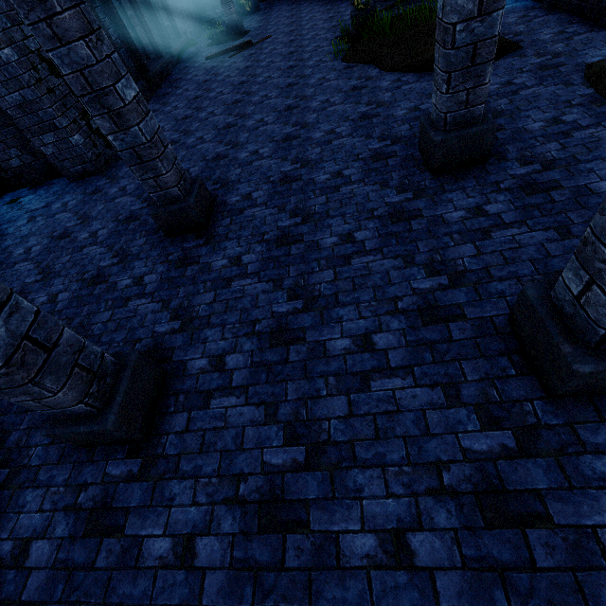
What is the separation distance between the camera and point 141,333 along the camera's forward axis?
144 inches

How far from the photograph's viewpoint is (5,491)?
285cm

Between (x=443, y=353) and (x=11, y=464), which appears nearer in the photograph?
(x=443, y=353)

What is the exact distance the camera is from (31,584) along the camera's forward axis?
2320 mm

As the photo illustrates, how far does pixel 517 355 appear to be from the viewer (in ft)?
7.99

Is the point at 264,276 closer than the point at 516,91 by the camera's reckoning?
Yes

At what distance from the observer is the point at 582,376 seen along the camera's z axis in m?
1.87

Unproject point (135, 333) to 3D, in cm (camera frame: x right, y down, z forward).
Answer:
(-204, 37, 369)

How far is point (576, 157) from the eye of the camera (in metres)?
3.62

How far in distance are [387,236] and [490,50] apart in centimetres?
208

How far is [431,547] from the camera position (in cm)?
188

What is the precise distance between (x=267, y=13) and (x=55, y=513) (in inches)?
808

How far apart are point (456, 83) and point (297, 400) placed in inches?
148

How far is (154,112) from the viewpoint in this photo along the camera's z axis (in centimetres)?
945

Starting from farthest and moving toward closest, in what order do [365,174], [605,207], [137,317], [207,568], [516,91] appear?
[516,91] > [365,174] > [137,317] > [207,568] > [605,207]

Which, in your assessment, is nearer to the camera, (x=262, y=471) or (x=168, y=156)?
(x=262, y=471)

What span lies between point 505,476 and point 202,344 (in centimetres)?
287

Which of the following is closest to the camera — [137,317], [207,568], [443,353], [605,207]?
[605,207]

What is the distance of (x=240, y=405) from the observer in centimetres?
278

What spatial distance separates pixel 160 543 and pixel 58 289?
4.21 metres

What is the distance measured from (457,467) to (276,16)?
1883 cm

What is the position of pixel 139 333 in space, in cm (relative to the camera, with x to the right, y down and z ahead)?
(-198, 37, 368)

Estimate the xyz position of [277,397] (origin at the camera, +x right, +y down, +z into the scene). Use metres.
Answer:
(-0.23, 0.85, 2.74)
